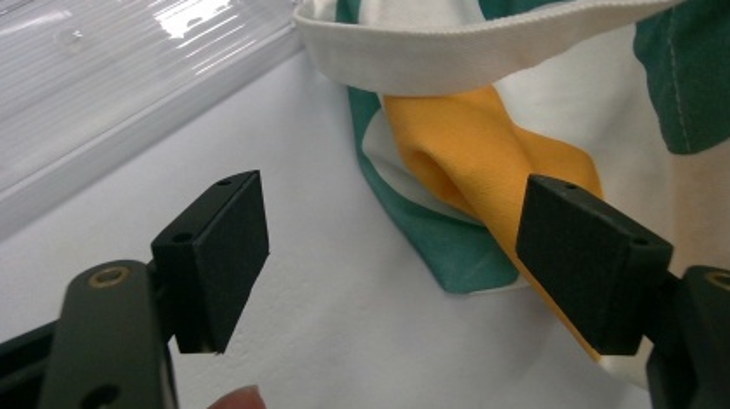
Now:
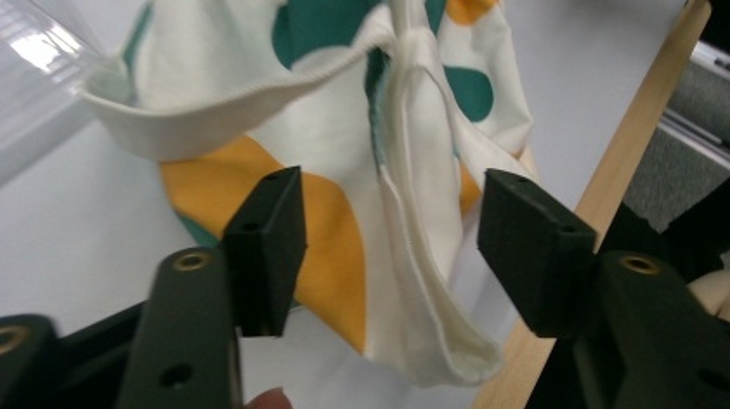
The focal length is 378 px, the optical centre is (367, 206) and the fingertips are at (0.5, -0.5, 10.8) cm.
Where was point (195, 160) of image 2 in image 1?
[444, 98]
